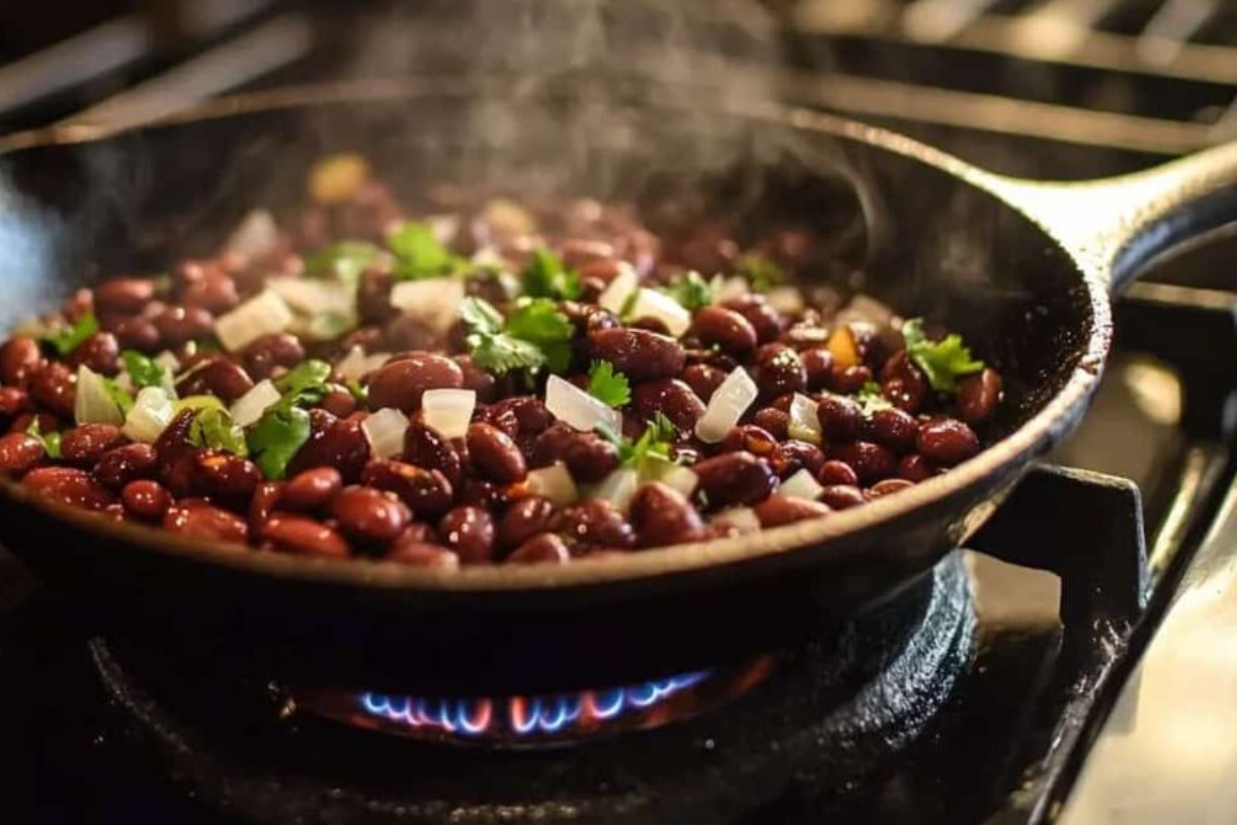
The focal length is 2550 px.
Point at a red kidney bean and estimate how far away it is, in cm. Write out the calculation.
Position in the image: (411, 381)
Endpoints: (368, 395), (457, 367)
Apparent span = √((457 - 368)² + (395 - 367)²) = 93 px
Physical span ≈ 1.7 cm
Depth = focal length · physical span / apparent span = 2550 · 1.7 / 93 = 46.6 cm
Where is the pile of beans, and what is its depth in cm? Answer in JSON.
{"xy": [505, 418], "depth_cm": 46.4}
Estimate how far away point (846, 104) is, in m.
0.653
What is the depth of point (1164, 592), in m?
0.471
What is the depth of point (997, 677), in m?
0.459
